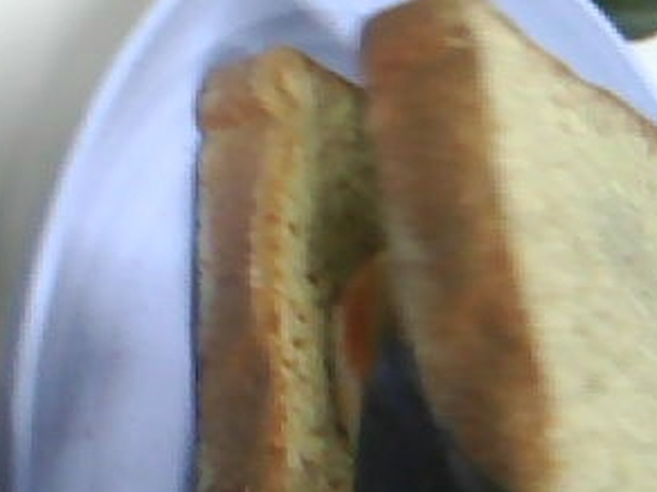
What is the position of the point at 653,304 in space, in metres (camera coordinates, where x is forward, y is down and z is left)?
(0.189, 0.009, -0.052)

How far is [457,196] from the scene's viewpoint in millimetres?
161

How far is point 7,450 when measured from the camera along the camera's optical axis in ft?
0.44

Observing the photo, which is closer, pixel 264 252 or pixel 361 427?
pixel 361 427

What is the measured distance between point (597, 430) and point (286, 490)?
0.05 metres

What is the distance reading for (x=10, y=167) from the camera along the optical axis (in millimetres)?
174

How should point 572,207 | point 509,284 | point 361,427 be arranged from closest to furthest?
point 361,427
point 509,284
point 572,207

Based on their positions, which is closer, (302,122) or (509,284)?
(509,284)

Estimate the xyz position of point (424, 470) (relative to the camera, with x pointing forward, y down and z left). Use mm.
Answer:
(107, 21, -9)

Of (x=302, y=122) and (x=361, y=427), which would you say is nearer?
(x=361, y=427)

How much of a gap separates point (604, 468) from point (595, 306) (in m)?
0.03

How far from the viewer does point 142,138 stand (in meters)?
0.18

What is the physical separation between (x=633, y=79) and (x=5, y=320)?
0.17m

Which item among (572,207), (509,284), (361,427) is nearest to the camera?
(361,427)

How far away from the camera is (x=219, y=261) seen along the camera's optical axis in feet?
0.60

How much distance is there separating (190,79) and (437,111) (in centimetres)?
4.9

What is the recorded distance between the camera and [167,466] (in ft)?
0.58

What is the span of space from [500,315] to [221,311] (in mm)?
48

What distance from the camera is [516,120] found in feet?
0.55

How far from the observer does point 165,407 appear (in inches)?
7.04

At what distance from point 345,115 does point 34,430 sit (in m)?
0.08

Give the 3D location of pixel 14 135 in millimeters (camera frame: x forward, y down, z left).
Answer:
(175, -18, 51)

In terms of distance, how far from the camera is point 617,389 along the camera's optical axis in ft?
0.55
